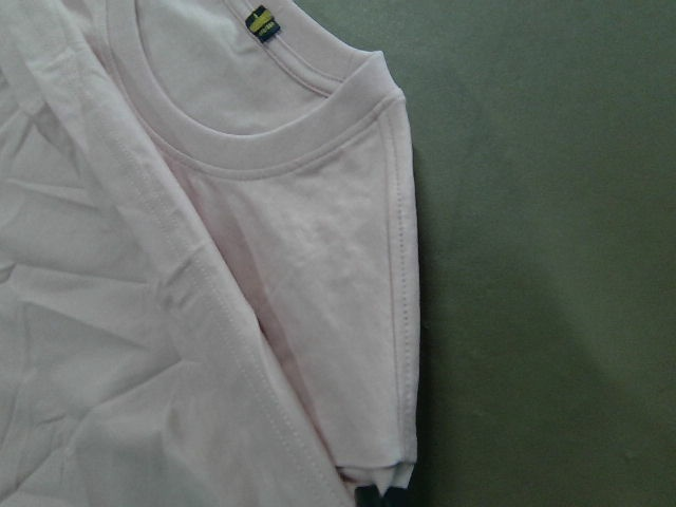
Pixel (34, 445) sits 22.9 cm from the camera.
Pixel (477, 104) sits 20.9 cm from the camera.
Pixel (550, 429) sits 19.0 cm from the camera.
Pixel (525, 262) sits 19.8 cm from the camera.
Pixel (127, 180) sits 23.6 cm from the camera.
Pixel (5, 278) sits 24.4 cm from the camera.
